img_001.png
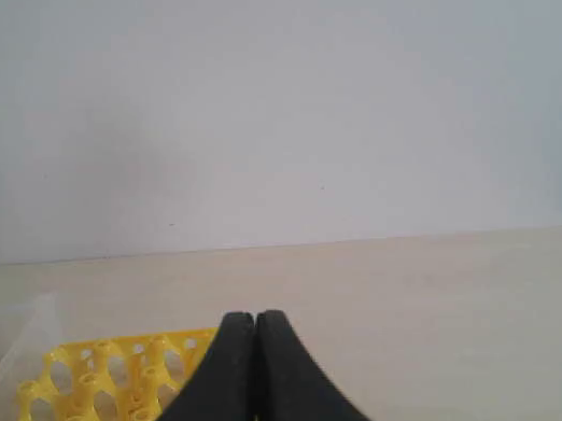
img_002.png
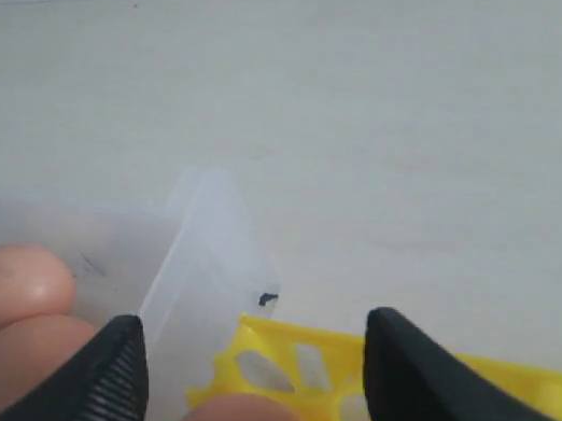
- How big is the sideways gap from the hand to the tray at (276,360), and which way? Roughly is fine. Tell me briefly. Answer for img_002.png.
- Roughly 1cm right.
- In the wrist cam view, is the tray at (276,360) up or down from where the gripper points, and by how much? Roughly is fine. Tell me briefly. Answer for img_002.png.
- 5cm down relative to the gripper axis.
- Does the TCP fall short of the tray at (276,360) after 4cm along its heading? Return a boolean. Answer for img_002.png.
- true
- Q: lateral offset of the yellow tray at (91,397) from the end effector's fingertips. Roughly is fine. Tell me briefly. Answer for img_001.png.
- Just about 11cm left.
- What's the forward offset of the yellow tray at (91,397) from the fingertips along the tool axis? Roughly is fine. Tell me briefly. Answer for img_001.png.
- 21cm more.
